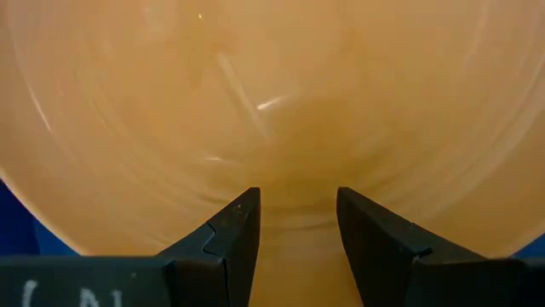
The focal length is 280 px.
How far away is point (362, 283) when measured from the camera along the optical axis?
0.086 meters

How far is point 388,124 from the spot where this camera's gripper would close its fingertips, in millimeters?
51

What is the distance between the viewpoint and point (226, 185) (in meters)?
0.128

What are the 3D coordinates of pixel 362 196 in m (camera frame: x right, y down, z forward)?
(0.030, 0.014, 0.095)

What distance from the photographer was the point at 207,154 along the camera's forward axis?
13.0cm

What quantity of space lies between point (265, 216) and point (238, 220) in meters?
0.046

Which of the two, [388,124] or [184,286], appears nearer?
[184,286]

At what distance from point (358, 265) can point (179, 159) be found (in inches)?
3.57

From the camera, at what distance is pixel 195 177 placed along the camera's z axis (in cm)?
12.9

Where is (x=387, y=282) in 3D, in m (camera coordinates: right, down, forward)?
(0.029, 0.032, 0.070)

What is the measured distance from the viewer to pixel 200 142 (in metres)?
0.131

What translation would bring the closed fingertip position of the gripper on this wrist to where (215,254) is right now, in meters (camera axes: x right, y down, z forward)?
(-0.023, 0.002, -0.051)

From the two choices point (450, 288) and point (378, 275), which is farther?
point (378, 275)

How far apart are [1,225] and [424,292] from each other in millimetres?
183

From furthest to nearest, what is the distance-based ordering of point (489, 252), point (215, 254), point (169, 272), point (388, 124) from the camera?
point (388, 124) > point (489, 252) > point (215, 254) > point (169, 272)

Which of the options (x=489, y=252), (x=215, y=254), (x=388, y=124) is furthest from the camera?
(x=388, y=124)

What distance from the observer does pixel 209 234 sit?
0.222 ft

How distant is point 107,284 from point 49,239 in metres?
0.139

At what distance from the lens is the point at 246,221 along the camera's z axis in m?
0.077

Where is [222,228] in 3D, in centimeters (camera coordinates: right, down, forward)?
(-1.3, 1.9, 7.1)

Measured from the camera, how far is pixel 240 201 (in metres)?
0.091

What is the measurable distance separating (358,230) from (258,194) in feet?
0.117

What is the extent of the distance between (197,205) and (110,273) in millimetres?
93

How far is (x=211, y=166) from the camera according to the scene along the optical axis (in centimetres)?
13.0

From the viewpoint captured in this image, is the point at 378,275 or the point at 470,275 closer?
the point at 470,275

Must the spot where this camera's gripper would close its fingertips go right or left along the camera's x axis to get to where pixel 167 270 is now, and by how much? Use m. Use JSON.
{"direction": "left", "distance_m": 0.024}
